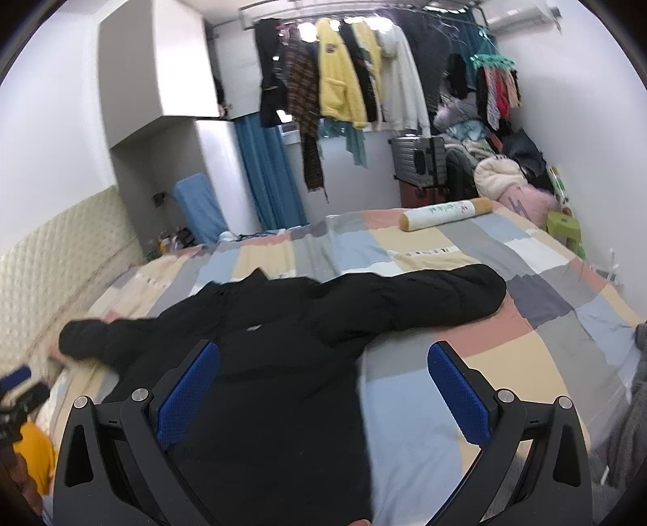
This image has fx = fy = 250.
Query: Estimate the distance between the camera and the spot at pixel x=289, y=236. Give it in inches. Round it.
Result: around 38 inches
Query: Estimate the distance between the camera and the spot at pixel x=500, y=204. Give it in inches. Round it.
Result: around 34 inches
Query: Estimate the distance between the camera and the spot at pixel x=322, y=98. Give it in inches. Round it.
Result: around 41 inches
